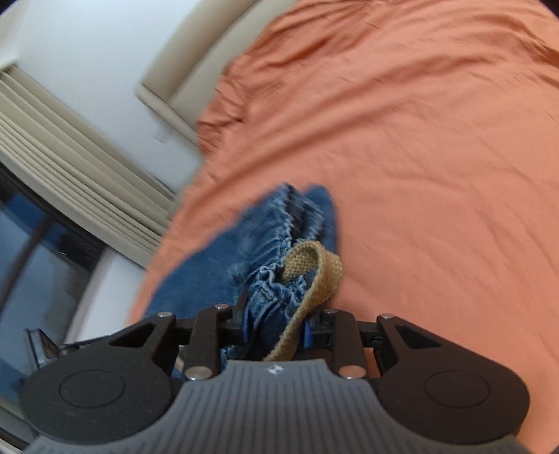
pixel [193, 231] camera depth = 0.470 meters
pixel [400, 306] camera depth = 0.133 meters
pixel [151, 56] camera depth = 1.018 meters
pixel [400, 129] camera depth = 0.210 meters
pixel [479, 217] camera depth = 0.118 meters
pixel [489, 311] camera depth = 0.090 meters
